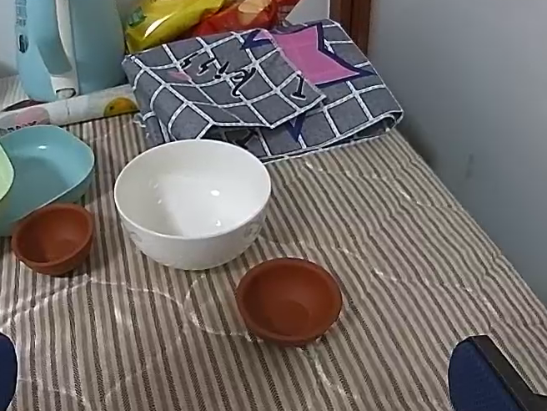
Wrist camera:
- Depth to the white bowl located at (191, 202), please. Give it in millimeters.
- ~438mm
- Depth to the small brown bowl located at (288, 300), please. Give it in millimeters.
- ~369mm
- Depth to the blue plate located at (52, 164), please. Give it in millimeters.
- ~512mm
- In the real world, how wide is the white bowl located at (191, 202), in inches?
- ~4.6in
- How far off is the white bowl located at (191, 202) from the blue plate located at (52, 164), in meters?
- ~0.172m
